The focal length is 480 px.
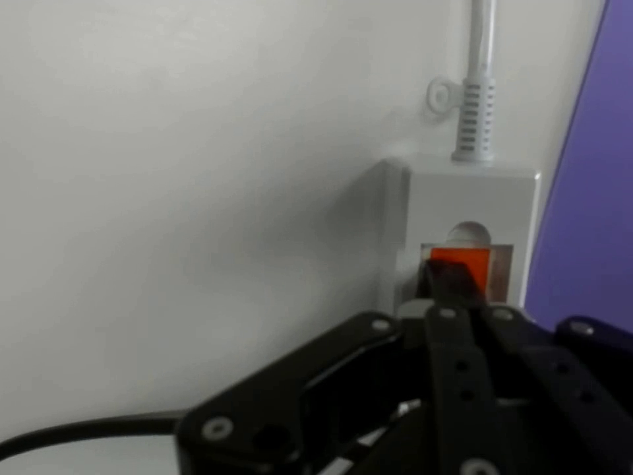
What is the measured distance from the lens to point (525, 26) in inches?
7.16

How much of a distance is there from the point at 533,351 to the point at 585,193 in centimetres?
12.7

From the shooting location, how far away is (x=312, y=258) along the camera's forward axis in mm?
205

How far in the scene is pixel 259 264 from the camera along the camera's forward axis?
20.5 cm

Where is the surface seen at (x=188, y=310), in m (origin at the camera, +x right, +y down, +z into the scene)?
(-0.054, 0.031, 0.211)

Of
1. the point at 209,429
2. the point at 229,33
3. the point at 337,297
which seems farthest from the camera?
the point at 337,297

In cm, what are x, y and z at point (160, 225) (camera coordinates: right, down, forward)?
(-6.2, -0.5, 20.1)

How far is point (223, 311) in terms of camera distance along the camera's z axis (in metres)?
0.211

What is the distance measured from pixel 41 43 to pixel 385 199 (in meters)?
0.138

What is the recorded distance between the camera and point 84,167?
0.196m

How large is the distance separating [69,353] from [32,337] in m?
0.016

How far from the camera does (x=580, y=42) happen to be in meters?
0.183

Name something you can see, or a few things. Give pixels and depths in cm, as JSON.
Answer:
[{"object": "main switch", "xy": [480, 264], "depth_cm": 16.6}]

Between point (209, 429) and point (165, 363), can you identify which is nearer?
point (209, 429)

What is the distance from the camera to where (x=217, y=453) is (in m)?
0.082

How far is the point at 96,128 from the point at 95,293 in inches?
2.62

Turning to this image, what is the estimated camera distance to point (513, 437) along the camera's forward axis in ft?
0.273
